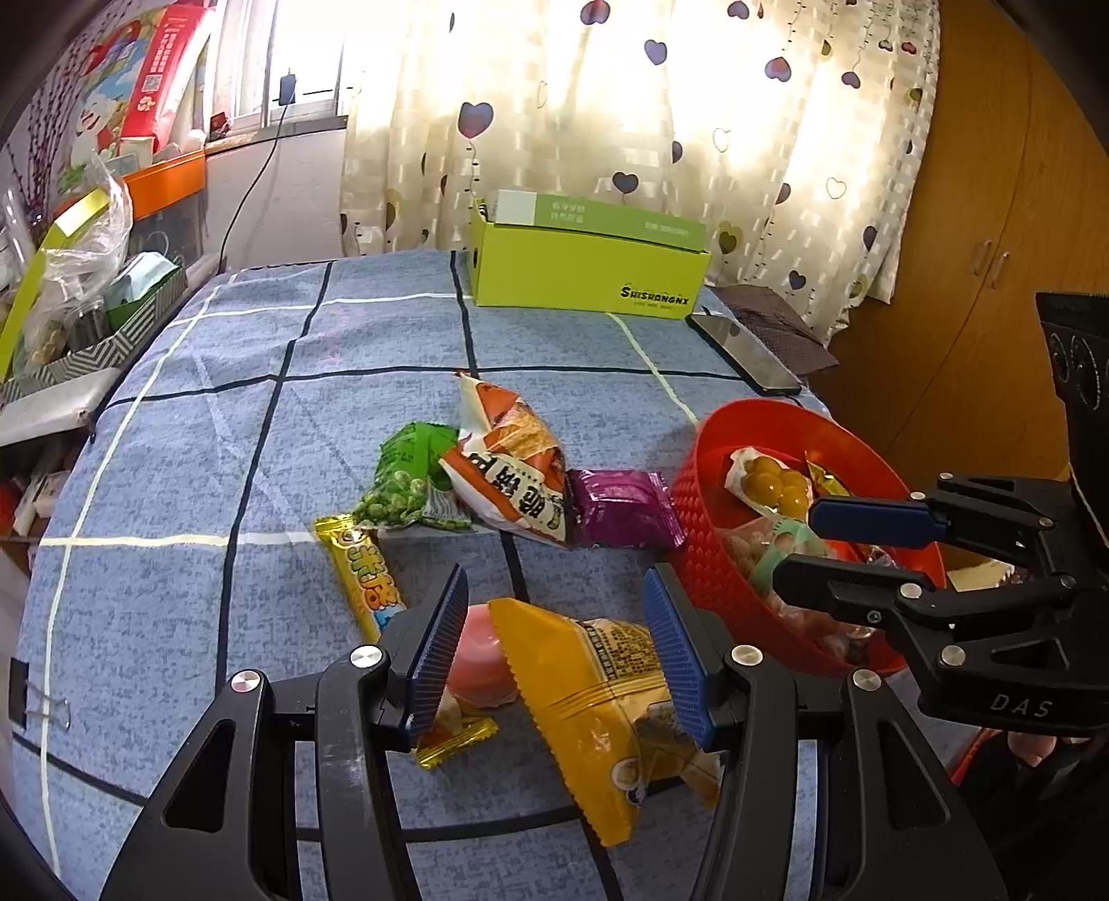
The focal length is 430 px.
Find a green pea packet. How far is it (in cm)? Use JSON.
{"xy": [409, 489], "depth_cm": 21.0}
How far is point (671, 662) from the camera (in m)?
0.09
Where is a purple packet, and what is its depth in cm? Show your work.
Location: (622, 508)
Endpoints: (625, 547), (627, 470)
Size in pixels = √((627 - 625)² + (547 - 470)²) = 77 px
True size ≈ 4.4 cm
Depth = focal length × true size / size in pixels = 430 × 4.4 / 77 = 24.6 cm
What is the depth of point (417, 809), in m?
0.13
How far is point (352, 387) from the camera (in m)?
0.30
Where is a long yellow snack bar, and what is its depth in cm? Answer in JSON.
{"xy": [375, 601], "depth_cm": 17.1}
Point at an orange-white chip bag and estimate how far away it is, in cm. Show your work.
Location: (506, 467)
Endpoints: (496, 527), (525, 402)
Size in pixels = √((525 - 496)² + (527 - 402)²) = 128 px
True size ≈ 6.8 cm
Depth = focal length × true size / size in pixels = 430 × 6.8 / 128 = 22.8 cm
